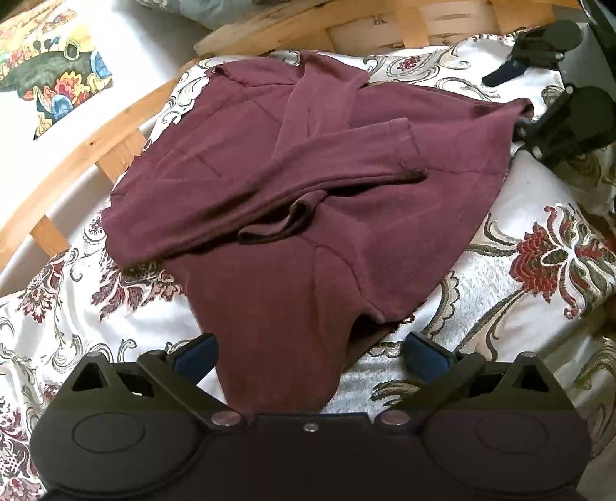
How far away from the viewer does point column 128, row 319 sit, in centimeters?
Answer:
About 24.3 cm
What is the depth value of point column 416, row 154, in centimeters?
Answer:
About 24.1 cm
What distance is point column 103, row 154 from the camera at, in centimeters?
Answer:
About 42.1 cm
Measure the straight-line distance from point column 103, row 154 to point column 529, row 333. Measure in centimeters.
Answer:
About 64.2 cm
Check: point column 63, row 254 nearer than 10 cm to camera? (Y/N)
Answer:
N
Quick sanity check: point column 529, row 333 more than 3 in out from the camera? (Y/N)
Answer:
Y
